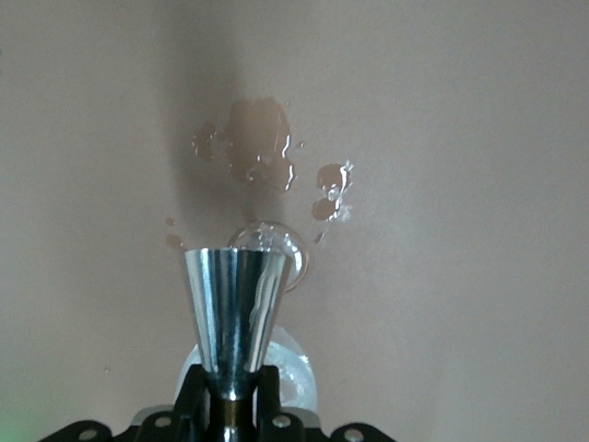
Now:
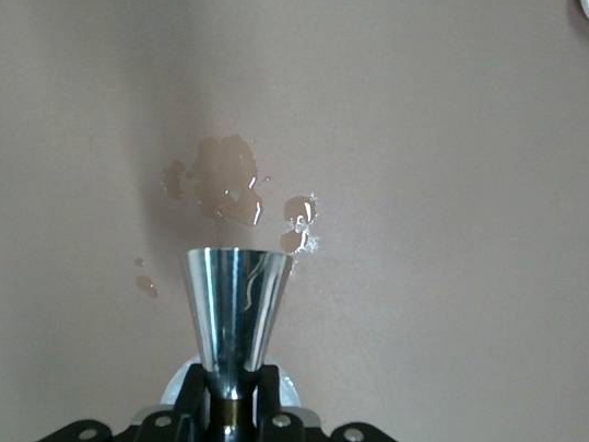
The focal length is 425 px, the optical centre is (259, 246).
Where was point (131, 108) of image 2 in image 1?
[162, 66]
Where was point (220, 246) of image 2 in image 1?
[250, 210]
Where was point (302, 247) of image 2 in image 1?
[333, 216]
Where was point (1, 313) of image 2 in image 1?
[42, 262]
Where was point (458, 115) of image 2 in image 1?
[518, 81]
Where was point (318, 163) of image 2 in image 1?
[356, 130]
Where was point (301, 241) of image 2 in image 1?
[333, 209]
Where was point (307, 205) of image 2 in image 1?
[342, 173]
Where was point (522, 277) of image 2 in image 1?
[568, 259]
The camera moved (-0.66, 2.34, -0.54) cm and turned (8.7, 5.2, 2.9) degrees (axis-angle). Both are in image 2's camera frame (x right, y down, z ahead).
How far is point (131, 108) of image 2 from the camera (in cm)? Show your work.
Match in image 1: (162, 66)
Lens distortion: small
Corrected for the turn = (162, 66) rotated by (-8.7, -5.2, -2.9) degrees = (119, 140)
Parallax in y = 140 − 108 = 32 px
Pixels from centre = 140 − 246 = -106 px
Depth = (focal length × move down − pixels from centre × move ahead) / parallax = (425 × 2.34 − (-106) × (-0.54)) / 32 = (994.5 − 57.24) / 32 = 937.26 / 32 = 29.3 cm
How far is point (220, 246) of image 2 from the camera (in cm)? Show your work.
Match in image 1: (250, 210)
Lens distortion: small
Corrected for the turn = (250, 210) rotated by (-8.7, -5.2, -2.9) degrees = (211, 276)
Parallax in y = 276 − 246 = 30 px
Pixels from centre = 276 − 246 = 30 px
Depth = (focal length × move down − pixels from centre × move ahead) / parallax = (425 × 2.34 − 30 × (-0.54)) / 30 = (994.5 − (-16.2)) / 30 = 1010.7 / 30 = 33.7 cm
